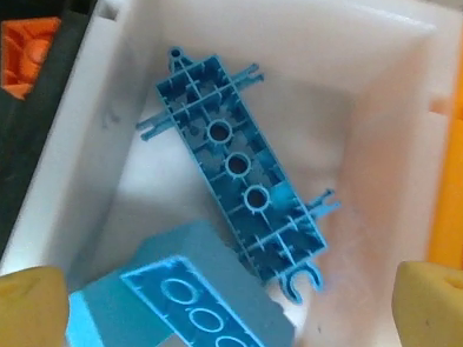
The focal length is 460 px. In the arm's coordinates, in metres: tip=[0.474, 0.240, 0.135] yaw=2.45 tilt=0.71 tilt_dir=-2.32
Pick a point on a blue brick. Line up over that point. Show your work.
Blue brick: pixel (210, 318)
Going straight down, the gripper lands at: (219, 267)
Error right in the picture: about -0.003 m
Error up in the picture: about -0.018 m
Picture right, in the arm's axes = (cos(yaw), sin(yaw)) = (cos(2.45), sin(2.45)) = (-0.770, 0.638)
Picture up, in the arm's axes = (-sin(yaw), cos(yaw)) = (-0.638, -0.770)
Move = error right * picture right + error up * picture up = -0.003 * (-0.770, 0.638) + (-0.018) * (-0.638, -0.770) = (0.014, 0.012) m
Target = tip + move = (0.474, 0.240) + (0.014, 0.012) = (0.488, 0.252) m
Length of the move = sqrt(0.014^2 + 0.012^2) = 0.018 m
Lined up before moving (within 0.02 m)? 0.018 < 0.02, so yes
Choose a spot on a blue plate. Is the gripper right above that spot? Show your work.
Blue plate: pixel (239, 165)
Going straight down, the gripper lands at: (219, 267)
Error right in the picture: about 0.010 m
Error up in the picture: about 0.038 m
Picture right, in the arm's axes = (cos(yaw), sin(yaw)) = (cos(2.45), sin(2.45)) = (-0.770, 0.638)
Picture up, in the arm's axes = (-sin(yaw), cos(yaw)) = (-0.638, -0.770)
Move = error right * picture right + error up * picture up = 0.010 * (-0.770, 0.638) + 0.038 * (-0.638, -0.770) = (-0.032, -0.023) m
Target = tip + move = (0.474, 0.240) + (-0.032, -0.023) = (0.442, 0.217) m
Length of the move = sqrt((-0.032)^2 + (-0.023)^2) = 0.039 m
Lined up (within 0.02 m)? 0.039 >= 0.02, so no
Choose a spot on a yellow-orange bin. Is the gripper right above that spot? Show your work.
Yellow-orange bin: pixel (457, 147)
Going straight down, the gripper lands at: (219, 267)
Error right in the picture: about 0.074 m
Error up in the picture: about 0.035 m
Picture right, in the arm's axes = (cos(yaw), sin(yaw)) = (cos(2.45), sin(2.45)) = (-0.770, 0.638)
Picture up, in the arm's axes = (-sin(yaw), cos(yaw)) = (-0.638, -0.770)
Move = error right * picture right + error up * picture up = 0.074 * (-0.770, 0.638) + 0.035 * (-0.638, -0.770) = (-0.079, 0.020) m
Target = tip + move = (0.474, 0.240) + (-0.079, 0.020) = (0.395, 0.260) m
Length of the move = sqrt((-0.079)^2 + 0.020^2) = 0.081 m
Lined up (within 0.02 m)? 0.081 >= 0.02, so no
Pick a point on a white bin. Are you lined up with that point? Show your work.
White bin: pixel (398, 124)
Going straight down, the gripper lands at: (219, 267)
Error right in the picture: about 0.063 m
Error up in the picture: about 0.047 m
Picture right, in the arm's axes = (cos(yaw), sin(yaw)) = (cos(2.45), sin(2.45)) = (-0.770, 0.638)
Picture up, in the arm's axes = (-sin(yaw), cos(yaw)) = (-0.638, -0.770)
Move = error right * picture right + error up * picture up = 0.063 * (-0.770, 0.638) + 0.047 * (-0.638, -0.770) = (-0.078, 0.004) m
Target = tip + move = (0.474, 0.240) + (-0.078, 0.004) = (0.396, 0.244) m
Length of the move = sqrt((-0.078)^2 + 0.004^2) = 0.078 m
Lined up (within 0.02 m)? 0.078 >= 0.02, so no
